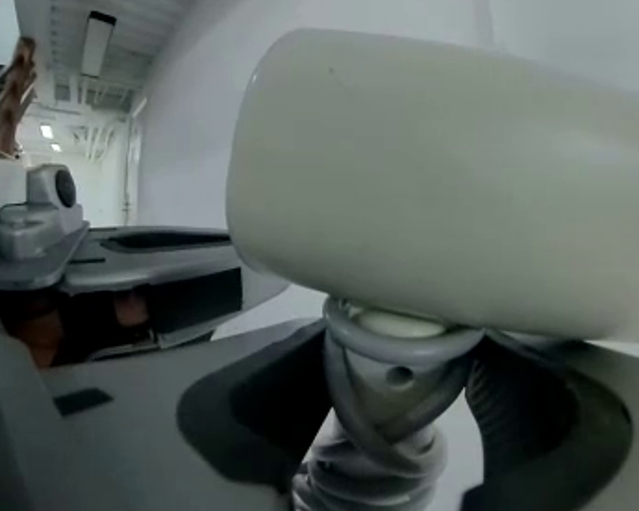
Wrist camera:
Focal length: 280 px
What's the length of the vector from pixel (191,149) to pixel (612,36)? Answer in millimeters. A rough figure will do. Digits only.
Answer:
1756
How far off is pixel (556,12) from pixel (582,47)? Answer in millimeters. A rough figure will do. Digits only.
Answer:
97
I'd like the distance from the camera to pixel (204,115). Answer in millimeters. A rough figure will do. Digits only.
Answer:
1336
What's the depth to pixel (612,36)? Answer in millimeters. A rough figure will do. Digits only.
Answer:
209
